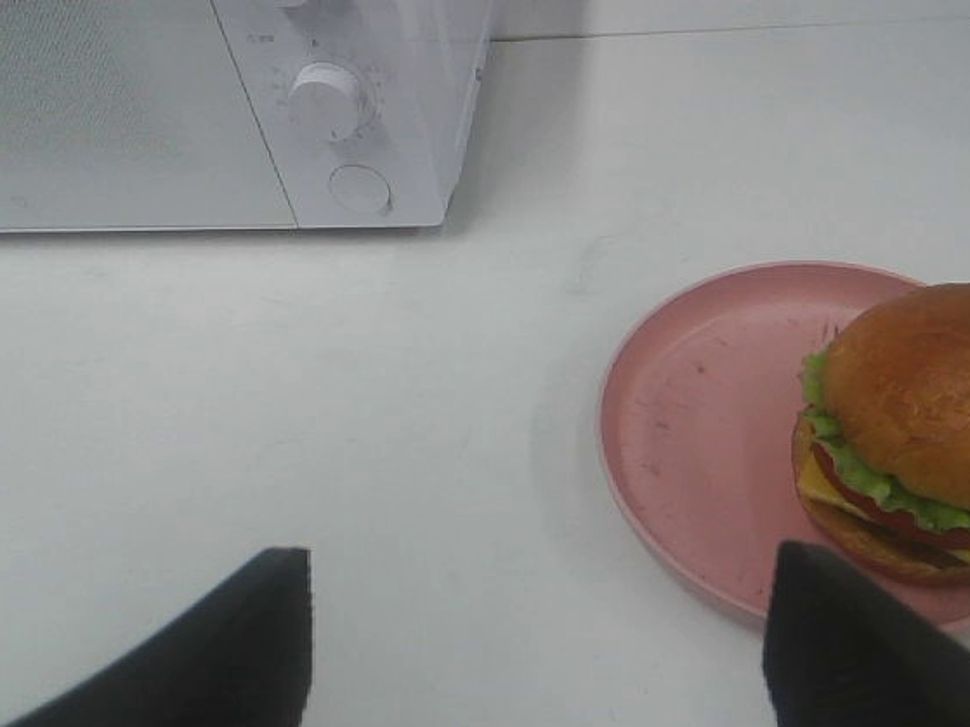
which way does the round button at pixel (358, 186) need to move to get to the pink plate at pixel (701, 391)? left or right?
right
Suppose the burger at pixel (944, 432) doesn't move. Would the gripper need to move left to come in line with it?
No.
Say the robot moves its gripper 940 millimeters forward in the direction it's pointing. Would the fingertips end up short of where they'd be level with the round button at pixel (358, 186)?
No.
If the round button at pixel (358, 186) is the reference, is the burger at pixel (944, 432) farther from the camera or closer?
closer
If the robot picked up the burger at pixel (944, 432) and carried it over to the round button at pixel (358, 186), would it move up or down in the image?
up
